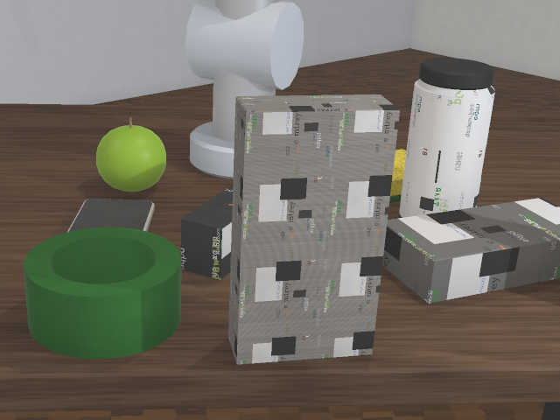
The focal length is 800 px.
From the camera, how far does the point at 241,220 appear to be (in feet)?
1.63

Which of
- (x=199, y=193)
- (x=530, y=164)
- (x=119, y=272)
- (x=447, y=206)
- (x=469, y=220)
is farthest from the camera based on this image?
(x=530, y=164)

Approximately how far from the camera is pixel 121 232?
2.007 ft

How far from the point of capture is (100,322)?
525 mm

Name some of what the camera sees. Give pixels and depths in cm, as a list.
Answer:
- box (486,248): 64.2 cm
- jar (447,136): 71.8 cm

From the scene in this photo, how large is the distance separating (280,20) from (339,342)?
389 mm

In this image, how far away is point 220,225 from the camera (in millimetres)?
636

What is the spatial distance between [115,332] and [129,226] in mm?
201

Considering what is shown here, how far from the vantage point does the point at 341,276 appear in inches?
20.84

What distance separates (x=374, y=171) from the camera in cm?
50.4

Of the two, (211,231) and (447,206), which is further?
(447,206)

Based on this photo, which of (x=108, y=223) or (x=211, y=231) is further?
(x=108, y=223)

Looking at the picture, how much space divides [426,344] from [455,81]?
0.25 metres

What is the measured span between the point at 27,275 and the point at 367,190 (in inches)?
9.36

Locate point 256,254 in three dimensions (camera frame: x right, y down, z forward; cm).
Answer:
(-1.5, 2.8, 50.9)

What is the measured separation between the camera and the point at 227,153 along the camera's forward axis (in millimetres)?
851

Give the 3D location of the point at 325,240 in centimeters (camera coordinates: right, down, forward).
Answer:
(3.0, 1.9, 51.6)

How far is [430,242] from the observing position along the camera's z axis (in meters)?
0.65
